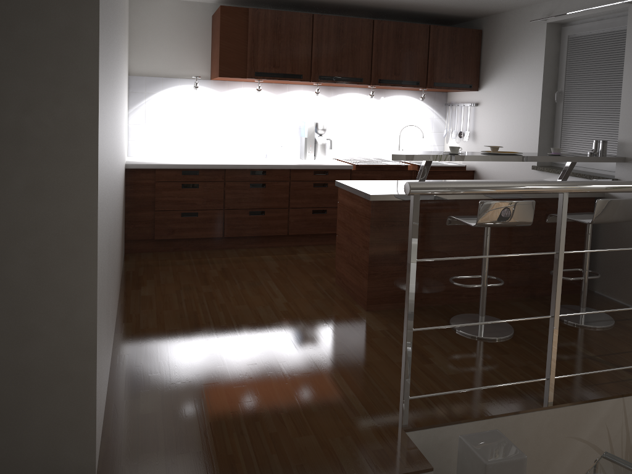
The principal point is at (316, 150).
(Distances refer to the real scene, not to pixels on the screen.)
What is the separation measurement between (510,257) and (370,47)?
7.85ft

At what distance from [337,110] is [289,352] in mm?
3332

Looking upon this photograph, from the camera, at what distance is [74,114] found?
5.87 feet

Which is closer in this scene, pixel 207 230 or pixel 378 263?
pixel 378 263

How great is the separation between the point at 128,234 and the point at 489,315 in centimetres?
304

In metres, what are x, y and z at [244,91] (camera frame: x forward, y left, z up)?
(5.56, 0.73, 0.61)

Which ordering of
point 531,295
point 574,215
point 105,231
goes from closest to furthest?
point 105,231 → point 574,215 → point 531,295

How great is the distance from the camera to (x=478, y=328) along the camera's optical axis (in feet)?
10.9

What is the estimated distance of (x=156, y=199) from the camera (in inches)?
188

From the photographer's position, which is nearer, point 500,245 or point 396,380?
point 396,380

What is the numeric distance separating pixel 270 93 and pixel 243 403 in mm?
3653

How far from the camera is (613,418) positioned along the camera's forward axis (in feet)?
8.64

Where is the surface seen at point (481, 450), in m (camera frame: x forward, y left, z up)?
(2.11, -0.65, -1.17)

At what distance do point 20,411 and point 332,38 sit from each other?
13.2 feet

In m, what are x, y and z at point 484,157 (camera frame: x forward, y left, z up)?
(3.58, -1.11, -0.04)

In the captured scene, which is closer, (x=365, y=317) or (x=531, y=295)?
(x=365, y=317)

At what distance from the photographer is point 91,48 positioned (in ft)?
5.86

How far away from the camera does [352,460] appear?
206cm

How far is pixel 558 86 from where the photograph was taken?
4.78m

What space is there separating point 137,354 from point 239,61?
9.17 ft

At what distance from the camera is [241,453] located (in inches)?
81.9

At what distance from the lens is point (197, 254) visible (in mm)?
4818

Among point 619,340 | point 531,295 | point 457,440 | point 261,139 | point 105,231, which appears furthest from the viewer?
point 261,139
